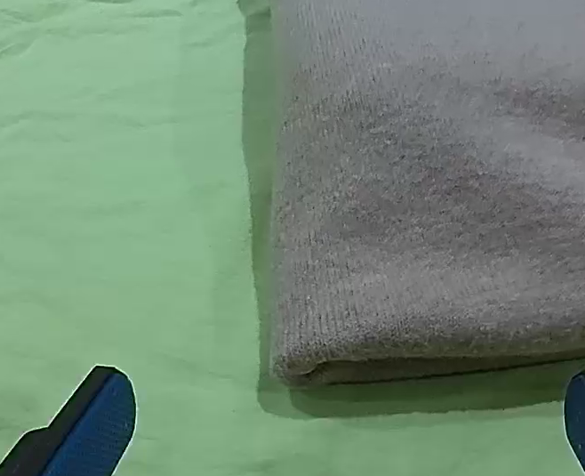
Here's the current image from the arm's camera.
Measure the surface at (545, 312) to the surface at (44, 177), straight line. Tell me briefly.
Roughly 202 mm in a straight line.

Which one is deeper in the image, the surface at (234, 343) or the surface at (44, 177)? Answer in a sentence.
The surface at (44, 177) sits farther back.

Give me the depth of the surface at (153, 357). Answer in a sentence.
The camera is 166 mm from the surface at (153, 357).

how far behind the surface at (545, 312), depth-wise, is the surface at (571, 82)? Tell me briefly.
41 mm more distance.

Determine whether the surface at (468, 212) is positioned at a distance of less than 100 mm from the camera. Answer yes or no.
no

Not the pixel distance, the real one: how far is the surface at (571, 82) from the surface at (234, 343)? Tell me briefly.
About 155 mm.

